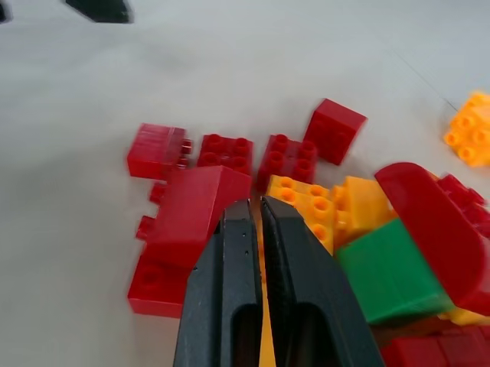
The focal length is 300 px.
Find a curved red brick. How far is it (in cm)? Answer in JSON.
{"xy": [432, 222], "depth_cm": 11.0}
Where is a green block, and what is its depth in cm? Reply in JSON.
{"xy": [390, 275], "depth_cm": 11.6}
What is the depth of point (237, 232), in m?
0.073
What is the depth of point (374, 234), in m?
0.128
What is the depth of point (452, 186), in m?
0.129
